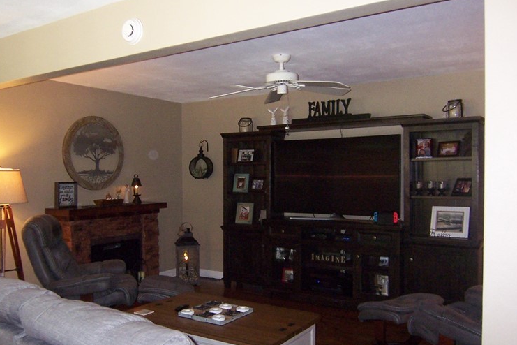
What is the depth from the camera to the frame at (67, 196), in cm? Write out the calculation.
Opposite edges: (66, 181), (66, 208)
Actual size across the view ≈ 28.2 cm
Size in the image = 208 − 181 = 27 px
Focal length ≈ 470 px
Distance from the camera = focal length × actual size ÷ size in the image = 470 × 28.2 ÷ 27 = 490.9 cm
